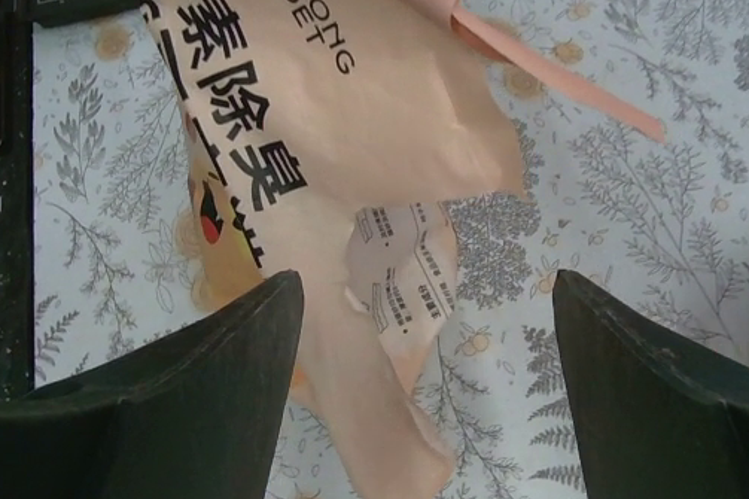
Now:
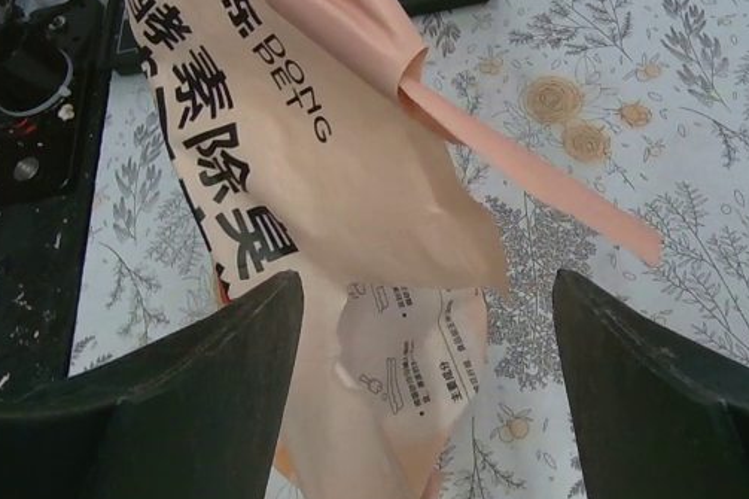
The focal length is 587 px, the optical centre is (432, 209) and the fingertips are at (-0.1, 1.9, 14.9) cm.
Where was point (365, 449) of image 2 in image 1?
[369, 359]
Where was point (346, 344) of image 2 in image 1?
[351, 270]
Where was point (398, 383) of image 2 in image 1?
[382, 306]
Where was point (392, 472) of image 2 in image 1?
[390, 378]
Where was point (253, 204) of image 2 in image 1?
[267, 141]
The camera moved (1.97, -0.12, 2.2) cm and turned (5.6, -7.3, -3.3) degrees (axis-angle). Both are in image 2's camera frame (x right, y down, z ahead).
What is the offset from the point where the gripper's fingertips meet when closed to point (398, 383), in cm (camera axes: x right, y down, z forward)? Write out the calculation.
Same point in image 1: (382, 306)
Lens distortion: small
Without the rotation = (382, 306) rotated by (-5.6, 7.3, 3.3) degrees = (449, 365)
Parallax in x = 449 - 398 = 51 px
Pixels from centre = 449 - 432 = 17 px
Depth = (focal length * move right - pixels from centre * move ahead) / parallax = (587 * 1.97 - 17 * 2.2) / 51 = (1156.39 - 37.4) / 51 = 1118.99 / 51 = 21.9 cm
Right of the camera = (x - centre x) * depth / focal length = (398 - 432) * 21.9 / 587 = -1.3 cm
Down from the camera = (y - centre y) * depth / focal length = (383 - 209) * 21.9 / 587 = 6.5 cm
From the fingertips = (right, down, depth) - fingertips = (-1.3, 6.5, 21.9) - (-0.1, 1.9, 14.9) = (-1.2, 4.6, 7.0) cm
Between the fingers? no
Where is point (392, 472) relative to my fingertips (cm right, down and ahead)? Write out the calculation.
Same point in image 1: (390, 378)
Lens distortion: small
Without the rotation = (390, 378) rotated by (-5.6, 7.3, 3.3) degrees = (453, 441)
Parallax in x = 453 - 392 = 61 px
Pixels from centre = 453 - 432 = 21 px
Depth = (focal length * move right - pixels from centre * move ahead) / parallax = (587 * 1.97 - 21 * 2.2) / 61 = (1156.39 - 46.2) / 61 = 1110.19 / 61 = 18.2 cm
Right of the camera = (x - centre x) * depth / focal length = (392 - 432) * 18.2 / 587 = -1.2 cm
Down from the camera = (y - centre y) * depth / focal length = (472 - 209) * 18.2 / 587 = 8.2 cm
From the fingertips = (right, down, depth) - fingertips = (-1.2, 8.2, 18.2) - (-0.1, 1.9, 14.9) = (-1.1, 6.3, 3.3) cm
Between the fingers? no
